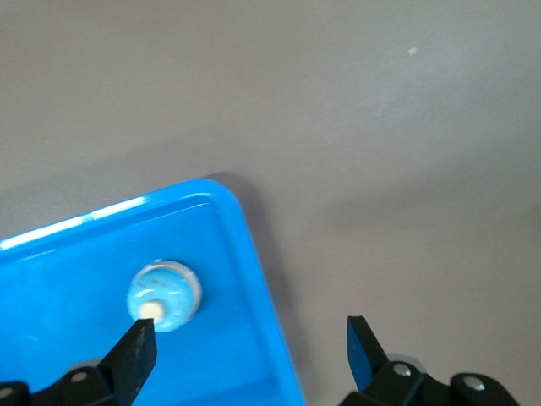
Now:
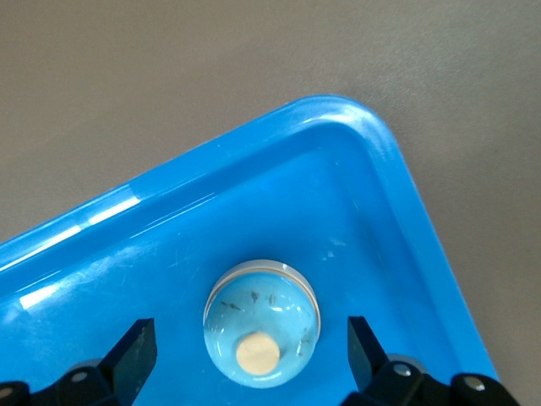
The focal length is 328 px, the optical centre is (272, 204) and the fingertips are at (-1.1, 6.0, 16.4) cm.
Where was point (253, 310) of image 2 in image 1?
[153, 289]
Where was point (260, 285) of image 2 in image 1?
[160, 276]
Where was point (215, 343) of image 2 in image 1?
[130, 302]
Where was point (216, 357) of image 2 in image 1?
[130, 308]
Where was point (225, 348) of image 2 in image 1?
[134, 305]
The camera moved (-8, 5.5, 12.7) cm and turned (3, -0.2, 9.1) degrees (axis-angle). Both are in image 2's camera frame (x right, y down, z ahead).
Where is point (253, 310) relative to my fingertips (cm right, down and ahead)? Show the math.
Match in image 1: (153, 289)
Lens distortion: small
Corrected for the turn = (153, 289) rotated by (-3, 0.2, -9.1) degrees = (169, 325)
Disparity in x = 169 - 253 = -84 px
Pixels from centre = 169 - 272 = -103 px
Depth = (focal length * move right - pixels from centre * move ahead) / disparity = (328 * (-8) - (-103) * 12.7) / (-84) = (-2624 - (-1308.1)) / (-84) = -1315.9 / (-84) = 15.7 cm
Right of the camera = (x - centre x) * depth / focal length = (253 - 272) * 15.7 / 328 = -0.9 cm
Down from the camera = (y - centre y) * depth / focal length = (310 - 204) * 15.7 / 328 = 5.1 cm
Offset = (right, down, depth) - fingertips = (-0.9, 5.1, 15.7) - (-1.1, 6.0, 16.4) = (0.2, -0.9, -0.7) cm
If I closed now, would that point be between the fingertips? yes
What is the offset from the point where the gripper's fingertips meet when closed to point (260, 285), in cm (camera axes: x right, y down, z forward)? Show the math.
Match in image 1: (160, 276)
Lens distortion: small
Corrected for the turn = (160, 276) rotated by (-3, 0.2, -9.1) degrees = (174, 311)
Disparity in x = 174 - 260 = -86 px
Pixels from centre = 174 - 272 = -98 px
Depth = (focal length * move right - pixels from centre * move ahead) / disparity = (328 * (-8) - (-98) * 12.7) / (-86) = (-2624 - (-1244.6)) / (-86) = -1379.4 / (-86) = 16.0 cm
Right of the camera = (x - centre x) * depth / focal length = (260 - 272) * 16.0 / 328 = -0.6 cm
Down from the camera = (y - centre y) * depth / focal length = (285 - 204) * 16.0 / 328 = 4.0 cm
Offset = (right, down, depth) - fingertips = (-0.6, 4.0, 16.0) - (-1.1, 6.0, 16.4) = (0.5, -2.0, -0.4) cm
If I closed now, would that point be between the fingertips? no
